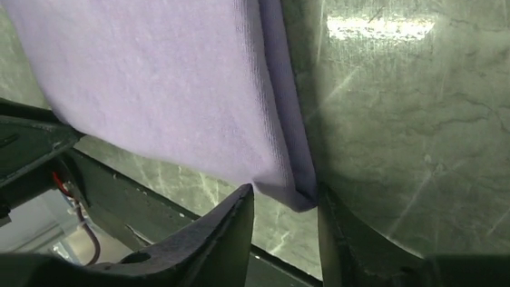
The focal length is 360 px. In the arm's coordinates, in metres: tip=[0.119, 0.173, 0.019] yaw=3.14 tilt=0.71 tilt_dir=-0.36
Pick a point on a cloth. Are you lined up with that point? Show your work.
Cloth: pixel (152, 34)
Spot straight below the gripper: (285, 192)
Error right in the picture ≈ -0.071 m
Error up in the picture ≈ 0.053 m
Picture right, in the arm's axes = (cos(yaw), sin(yaw)) = (cos(3.14), sin(3.14)) = (-1.000, 0.002)
Picture up, in the arm's axes = (-sin(yaw), cos(yaw)) = (-0.002, -1.000)
Move = error right × picture right + error up × picture up = -0.071 × (-1.000, 0.002) + 0.053 × (-0.002, -1.000) = (0.071, -0.053) m
New position = tip + move = (0.119, 0.173) + (0.071, -0.053) = (0.190, 0.120) m
Distance to move = √(0.071² + (-0.053)²) = 0.089 m
Lined up (within 0.02 m)? 0.089 ≥ 0.02, so no
